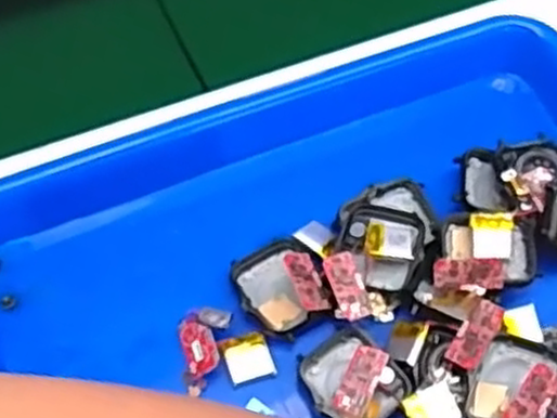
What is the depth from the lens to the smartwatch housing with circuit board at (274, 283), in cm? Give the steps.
Edges: (259, 248), (303, 326)
True span parallel to the image plane ~ 4.1 cm
Apparent span = sqrt((303 - 259)**2 + (326 - 248)**2) = 90 px
Focal length ~ 820 px
Depth = focal length * true span / apparent span = 820 * 4.1 / 90 = 37.4 cm
